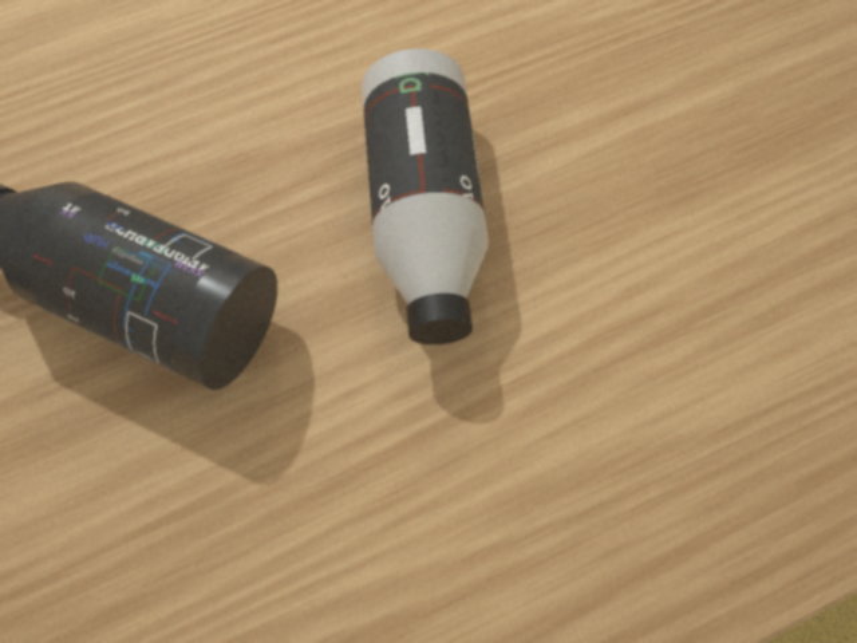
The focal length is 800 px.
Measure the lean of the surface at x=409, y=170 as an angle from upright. 74°
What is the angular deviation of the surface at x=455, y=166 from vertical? 57°
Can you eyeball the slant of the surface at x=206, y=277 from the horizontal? 10°
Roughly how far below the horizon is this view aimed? 66°
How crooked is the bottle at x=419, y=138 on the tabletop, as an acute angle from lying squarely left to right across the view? 85°
